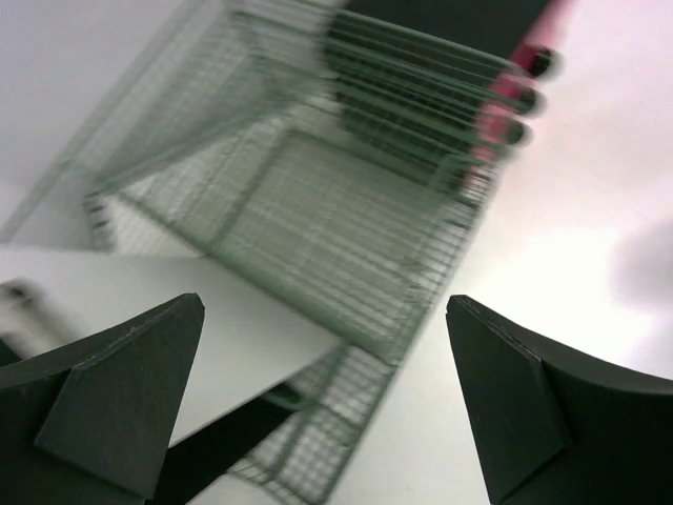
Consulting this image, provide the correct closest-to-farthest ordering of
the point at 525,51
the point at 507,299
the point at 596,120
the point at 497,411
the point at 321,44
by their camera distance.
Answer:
the point at 497,411
the point at 525,51
the point at 321,44
the point at 507,299
the point at 596,120

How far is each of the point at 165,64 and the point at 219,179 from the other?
16.3cm

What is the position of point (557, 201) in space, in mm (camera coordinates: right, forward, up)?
(268, 489, 57)

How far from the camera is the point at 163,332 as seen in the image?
0.385 ft

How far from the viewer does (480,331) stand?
0.379ft

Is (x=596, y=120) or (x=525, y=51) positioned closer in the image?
(x=525, y=51)

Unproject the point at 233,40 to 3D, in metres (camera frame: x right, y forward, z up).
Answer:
(-0.128, 0.520, 0.264)

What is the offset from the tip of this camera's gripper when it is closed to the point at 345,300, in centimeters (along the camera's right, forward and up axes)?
(1.8, 35.2, -4.5)

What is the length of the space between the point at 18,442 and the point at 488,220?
0.499 m

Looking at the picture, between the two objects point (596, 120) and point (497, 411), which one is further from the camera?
point (596, 120)

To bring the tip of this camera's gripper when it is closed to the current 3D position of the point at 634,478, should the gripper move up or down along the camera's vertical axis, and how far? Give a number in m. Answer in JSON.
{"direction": "down", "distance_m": 0.018}

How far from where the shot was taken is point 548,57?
378mm

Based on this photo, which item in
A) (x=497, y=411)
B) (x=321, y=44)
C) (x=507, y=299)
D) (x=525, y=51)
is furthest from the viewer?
(x=507, y=299)

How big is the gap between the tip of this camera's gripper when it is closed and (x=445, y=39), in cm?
33.0

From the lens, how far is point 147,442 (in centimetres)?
10.8

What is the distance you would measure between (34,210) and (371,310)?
0.485 meters

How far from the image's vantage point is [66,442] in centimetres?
7.6

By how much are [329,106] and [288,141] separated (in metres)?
0.077

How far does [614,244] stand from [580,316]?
0.307 ft

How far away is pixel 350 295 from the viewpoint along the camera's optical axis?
1.649 feet

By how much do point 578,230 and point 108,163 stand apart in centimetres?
61.9

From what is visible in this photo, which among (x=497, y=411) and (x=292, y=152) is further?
(x=292, y=152)

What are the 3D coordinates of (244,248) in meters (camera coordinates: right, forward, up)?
(-0.122, 0.551, 0.001)

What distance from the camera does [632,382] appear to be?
0.067 metres

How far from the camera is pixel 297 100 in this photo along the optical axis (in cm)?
55.8

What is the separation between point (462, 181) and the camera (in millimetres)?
477

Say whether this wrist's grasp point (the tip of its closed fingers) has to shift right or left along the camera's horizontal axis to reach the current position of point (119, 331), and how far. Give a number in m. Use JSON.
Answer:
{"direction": "left", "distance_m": 0.049}
